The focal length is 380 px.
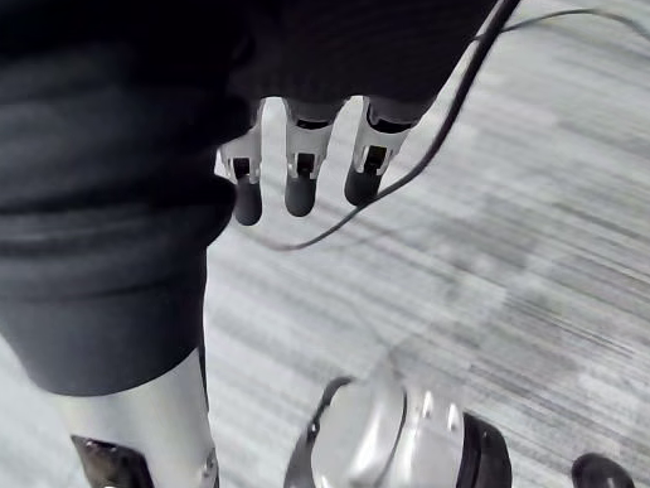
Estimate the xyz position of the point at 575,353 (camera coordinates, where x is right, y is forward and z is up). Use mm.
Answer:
(356, 563, -158)

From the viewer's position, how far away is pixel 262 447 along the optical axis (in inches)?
22.19

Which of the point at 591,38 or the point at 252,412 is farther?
the point at 591,38

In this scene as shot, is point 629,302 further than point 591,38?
No

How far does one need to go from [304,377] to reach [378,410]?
36.2 cm

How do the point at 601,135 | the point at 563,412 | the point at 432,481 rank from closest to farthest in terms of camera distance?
the point at 432,481 → the point at 563,412 → the point at 601,135

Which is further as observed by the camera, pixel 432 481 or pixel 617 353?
pixel 617 353

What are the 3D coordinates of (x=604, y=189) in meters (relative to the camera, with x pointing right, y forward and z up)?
(0.427, 0.620, 0.082)

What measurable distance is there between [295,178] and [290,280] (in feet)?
1.501

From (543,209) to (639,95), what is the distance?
25.2 centimetres

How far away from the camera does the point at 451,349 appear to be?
578 mm

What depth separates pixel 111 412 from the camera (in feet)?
0.193

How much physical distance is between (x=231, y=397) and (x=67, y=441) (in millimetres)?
294

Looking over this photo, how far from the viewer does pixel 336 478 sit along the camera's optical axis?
234 mm

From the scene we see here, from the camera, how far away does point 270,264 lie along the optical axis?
644 millimetres

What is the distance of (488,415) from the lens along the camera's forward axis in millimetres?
550

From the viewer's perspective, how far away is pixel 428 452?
0.228 meters

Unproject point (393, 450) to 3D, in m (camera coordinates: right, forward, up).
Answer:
(0.041, 0.229, -0.126)

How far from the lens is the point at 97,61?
0.129 feet

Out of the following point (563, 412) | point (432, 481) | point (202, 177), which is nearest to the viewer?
point (202, 177)

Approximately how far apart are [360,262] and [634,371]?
0.408m

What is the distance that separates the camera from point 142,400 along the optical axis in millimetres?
60

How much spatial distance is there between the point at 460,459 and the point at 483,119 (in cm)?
59.1
